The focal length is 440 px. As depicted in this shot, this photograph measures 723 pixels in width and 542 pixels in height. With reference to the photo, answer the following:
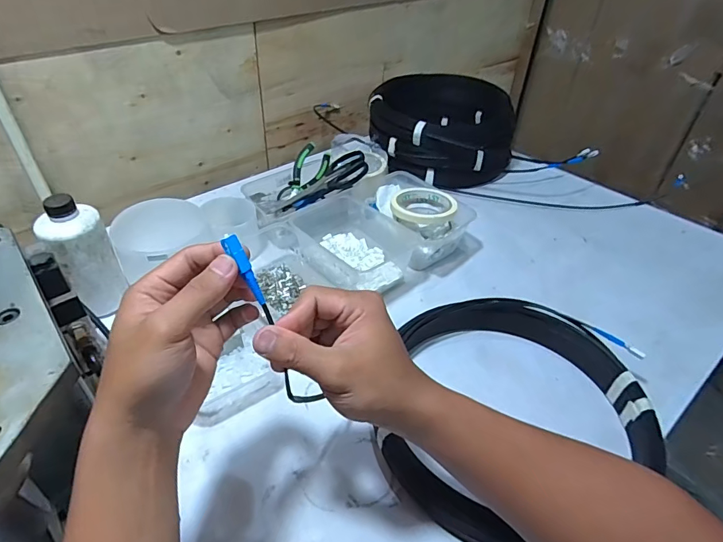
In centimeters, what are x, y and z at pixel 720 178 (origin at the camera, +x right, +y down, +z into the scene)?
(93.1, -24.3, 119.9)

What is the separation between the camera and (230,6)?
77.2cm

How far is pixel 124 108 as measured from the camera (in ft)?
2.432

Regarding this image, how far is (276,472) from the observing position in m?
0.428

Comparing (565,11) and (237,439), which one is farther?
(565,11)

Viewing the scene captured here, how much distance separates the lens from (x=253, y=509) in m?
0.400

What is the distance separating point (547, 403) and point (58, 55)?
0.837 m

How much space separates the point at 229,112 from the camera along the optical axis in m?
0.887

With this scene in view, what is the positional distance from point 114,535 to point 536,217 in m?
0.735

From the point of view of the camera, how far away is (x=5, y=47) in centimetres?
58.6

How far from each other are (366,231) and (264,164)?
41.7cm

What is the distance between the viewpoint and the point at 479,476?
312 mm

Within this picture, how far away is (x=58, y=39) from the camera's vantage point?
0.625 metres

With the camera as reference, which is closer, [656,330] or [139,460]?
[139,460]

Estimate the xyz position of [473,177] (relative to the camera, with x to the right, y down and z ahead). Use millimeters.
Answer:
(205, -173, 822)

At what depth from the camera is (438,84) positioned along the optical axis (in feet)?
3.159

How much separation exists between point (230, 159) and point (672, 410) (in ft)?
2.855

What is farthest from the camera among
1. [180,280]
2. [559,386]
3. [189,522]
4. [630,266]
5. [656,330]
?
[630,266]

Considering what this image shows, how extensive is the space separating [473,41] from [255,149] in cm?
75.5

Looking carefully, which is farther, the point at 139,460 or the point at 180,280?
the point at 180,280

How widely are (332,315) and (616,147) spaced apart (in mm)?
1364

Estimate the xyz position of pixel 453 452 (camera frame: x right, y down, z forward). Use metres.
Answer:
(0.063, 0.126, 0.309)

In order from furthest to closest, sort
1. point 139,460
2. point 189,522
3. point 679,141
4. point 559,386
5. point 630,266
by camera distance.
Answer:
point 679,141 → point 630,266 → point 559,386 → point 189,522 → point 139,460
